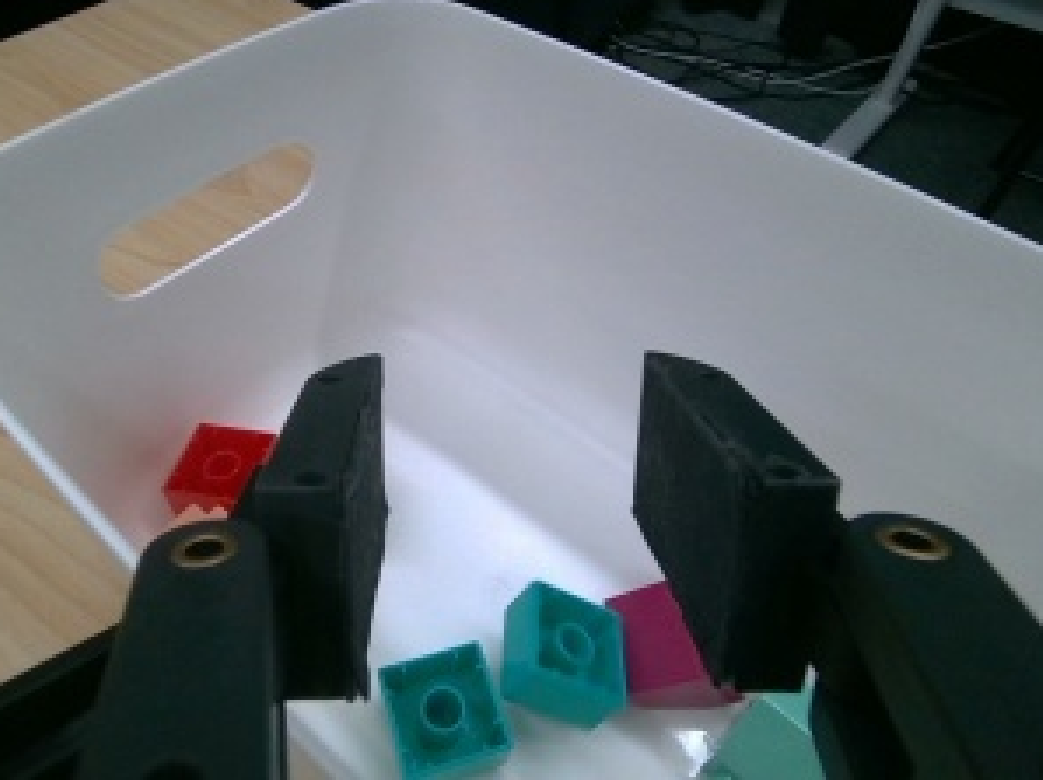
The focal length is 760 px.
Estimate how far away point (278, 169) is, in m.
0.430
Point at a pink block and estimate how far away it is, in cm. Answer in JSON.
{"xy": [670, 683], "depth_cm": 22.5}
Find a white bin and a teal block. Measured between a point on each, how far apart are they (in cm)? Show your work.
White bin: pixel (551, 222), depth ≈ 26.5 cm
Teal block: pixel (561, 631), depth ≈ 23.3 cm
Offset across the image ≈ 13.1 cm
Depth offset = 26.5 - 23.3 = 3.2 cm
Straight-line distance = √(offset across the image² + depth offset²) = √(13.1² + 3.2²) = 13.5 cm
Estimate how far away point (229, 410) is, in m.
0.291
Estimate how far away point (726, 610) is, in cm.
7.2
